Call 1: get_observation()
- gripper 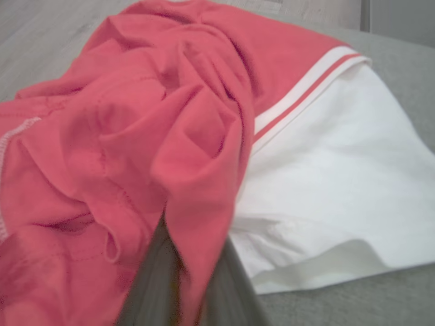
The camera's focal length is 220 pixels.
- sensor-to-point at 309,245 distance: 95 mm
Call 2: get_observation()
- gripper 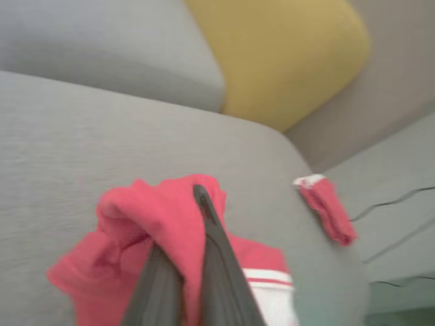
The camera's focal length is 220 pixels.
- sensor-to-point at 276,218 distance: 379 mm
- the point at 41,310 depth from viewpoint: 128 mm
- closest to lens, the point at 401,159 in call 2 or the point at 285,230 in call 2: the point at 285,230 in call 2
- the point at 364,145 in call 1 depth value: 123 mm
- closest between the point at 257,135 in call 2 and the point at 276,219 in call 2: the point at 276,219 in call 2
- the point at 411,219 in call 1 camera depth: 106 mm
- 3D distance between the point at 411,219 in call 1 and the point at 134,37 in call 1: 207 mm
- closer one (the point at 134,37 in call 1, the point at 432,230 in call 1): the point at 432,230 in call 1
